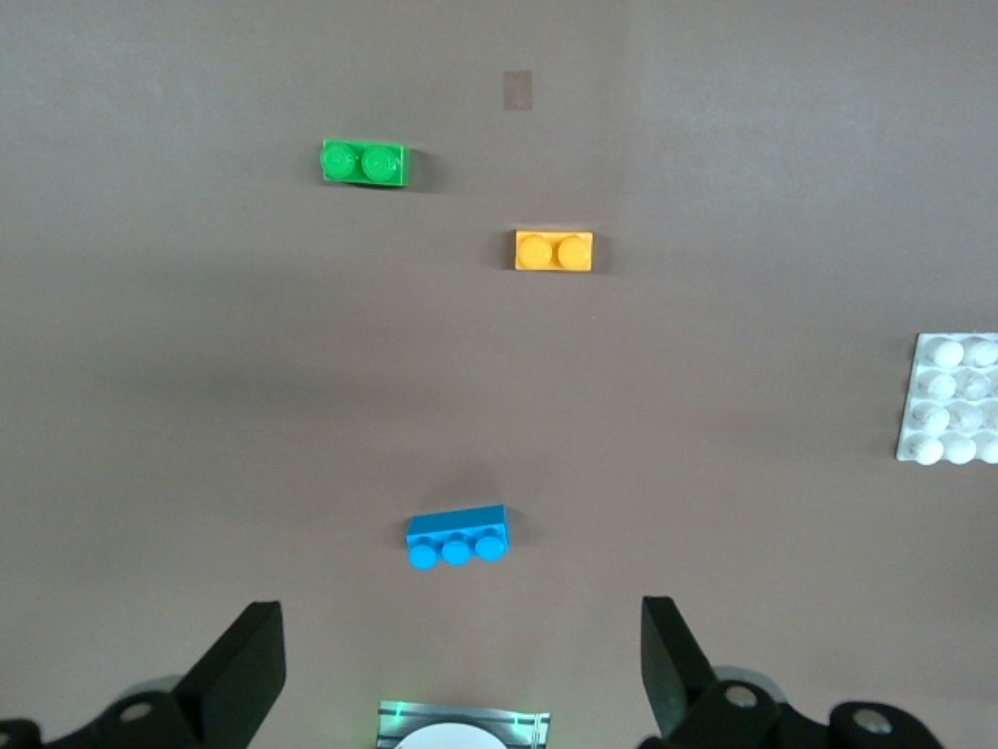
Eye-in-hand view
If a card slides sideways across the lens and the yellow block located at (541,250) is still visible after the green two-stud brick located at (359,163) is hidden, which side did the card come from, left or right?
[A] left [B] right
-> A
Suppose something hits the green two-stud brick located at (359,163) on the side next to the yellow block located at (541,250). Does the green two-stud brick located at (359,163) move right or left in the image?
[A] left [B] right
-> A
